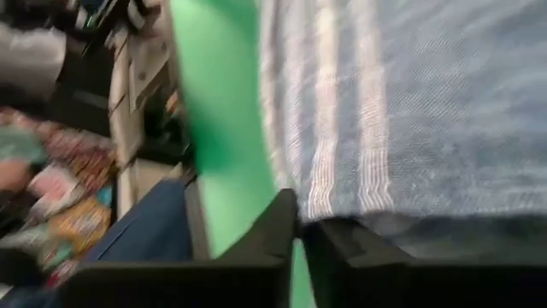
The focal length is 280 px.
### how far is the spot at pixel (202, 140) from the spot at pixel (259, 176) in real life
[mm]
86

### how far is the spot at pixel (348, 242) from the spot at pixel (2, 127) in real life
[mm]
2475

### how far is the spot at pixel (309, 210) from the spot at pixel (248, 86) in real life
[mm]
171

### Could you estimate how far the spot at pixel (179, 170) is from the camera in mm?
260

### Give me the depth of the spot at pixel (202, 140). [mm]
260

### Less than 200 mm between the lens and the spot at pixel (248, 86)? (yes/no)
No

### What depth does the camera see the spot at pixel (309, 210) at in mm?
86

